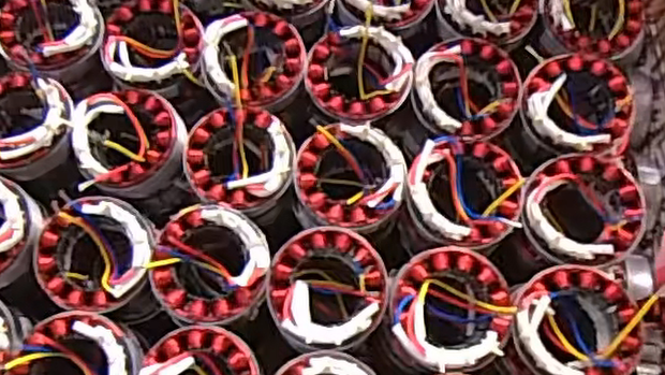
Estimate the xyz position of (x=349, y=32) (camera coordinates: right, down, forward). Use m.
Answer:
(0.014, -0.129, 0.589)

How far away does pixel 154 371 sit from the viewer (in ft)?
1.63

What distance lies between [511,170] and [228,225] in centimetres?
22.0

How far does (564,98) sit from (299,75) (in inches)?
8.74

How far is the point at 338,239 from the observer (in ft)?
1.74

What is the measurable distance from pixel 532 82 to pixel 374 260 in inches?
7.75

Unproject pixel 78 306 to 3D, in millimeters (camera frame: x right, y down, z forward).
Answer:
(-188, 88, 526)

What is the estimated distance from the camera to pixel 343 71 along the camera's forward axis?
62.7 centimetres

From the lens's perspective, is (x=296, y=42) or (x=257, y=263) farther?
(x=296, y=42)

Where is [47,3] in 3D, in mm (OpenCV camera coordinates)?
(-250, -161, 610)

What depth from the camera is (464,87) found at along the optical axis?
24.10 inches

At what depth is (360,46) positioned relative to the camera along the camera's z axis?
23.68 inches

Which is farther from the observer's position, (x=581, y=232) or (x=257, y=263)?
(x=581, y=232)

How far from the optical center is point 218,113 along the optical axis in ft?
1.86

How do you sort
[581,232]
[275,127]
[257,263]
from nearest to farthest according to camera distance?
1. [257,263]
2. [275,127]
3. [581,232]

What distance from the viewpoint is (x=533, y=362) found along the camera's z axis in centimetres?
51.0

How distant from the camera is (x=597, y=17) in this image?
649 mm

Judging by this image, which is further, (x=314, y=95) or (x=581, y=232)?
(x=581, y=232)

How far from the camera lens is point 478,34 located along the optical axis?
23.64 inches

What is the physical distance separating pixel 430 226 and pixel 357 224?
5.5 cm

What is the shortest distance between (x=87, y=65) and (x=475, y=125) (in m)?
0.33

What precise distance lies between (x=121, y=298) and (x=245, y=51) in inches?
9.59

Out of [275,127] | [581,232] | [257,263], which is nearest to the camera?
[257,263]
